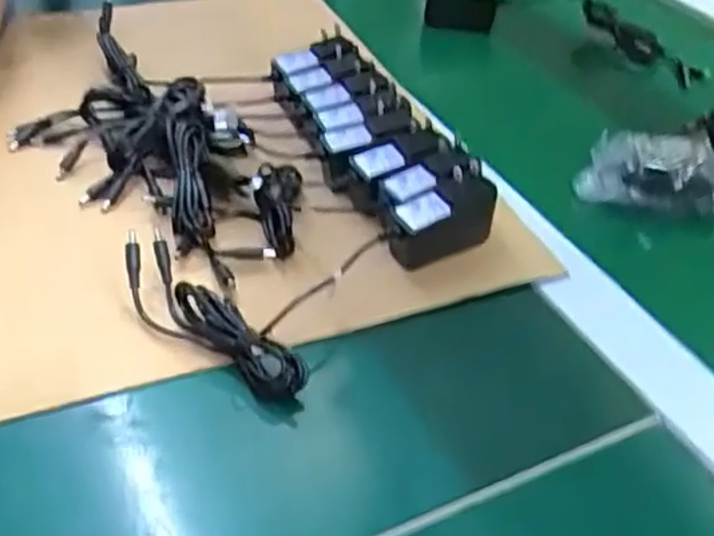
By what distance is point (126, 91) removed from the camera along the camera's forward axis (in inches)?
24.54

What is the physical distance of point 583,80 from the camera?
86.7cm

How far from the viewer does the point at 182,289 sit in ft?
1.497

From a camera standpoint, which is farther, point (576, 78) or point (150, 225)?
point (576, 78)

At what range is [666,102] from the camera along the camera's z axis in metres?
0.862

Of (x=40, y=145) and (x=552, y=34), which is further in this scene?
(x=552, y=34)

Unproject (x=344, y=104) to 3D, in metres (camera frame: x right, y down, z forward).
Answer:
(-0.009, -0.118, 0.589)

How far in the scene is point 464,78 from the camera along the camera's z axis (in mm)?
873

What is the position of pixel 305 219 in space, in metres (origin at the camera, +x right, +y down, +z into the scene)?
(-0.035, -0.032, 0.544)

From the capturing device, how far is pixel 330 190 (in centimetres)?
54.1

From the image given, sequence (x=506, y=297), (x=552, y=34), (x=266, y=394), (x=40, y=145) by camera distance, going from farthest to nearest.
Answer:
(x=552, y=34) → (x=40, y=145) → (x=506, y=297) → (x=266, y=394)

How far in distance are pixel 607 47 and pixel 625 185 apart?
0.306 metres

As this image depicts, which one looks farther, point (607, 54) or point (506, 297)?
point (607, 54)

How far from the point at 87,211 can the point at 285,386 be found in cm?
21.1

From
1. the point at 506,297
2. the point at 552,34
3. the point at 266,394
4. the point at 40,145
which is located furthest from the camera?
the point at 552,34

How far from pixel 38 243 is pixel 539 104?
0.560 meters

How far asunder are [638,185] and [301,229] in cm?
25.0

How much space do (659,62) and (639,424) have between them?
20.22 inches

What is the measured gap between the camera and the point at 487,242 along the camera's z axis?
1.745 ft

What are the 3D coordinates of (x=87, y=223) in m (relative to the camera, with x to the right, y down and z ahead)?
(-0.182, -0.030, 0.550)

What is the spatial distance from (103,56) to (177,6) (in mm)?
123

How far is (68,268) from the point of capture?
55.3 centimetres

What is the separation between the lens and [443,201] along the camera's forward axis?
0.514 m
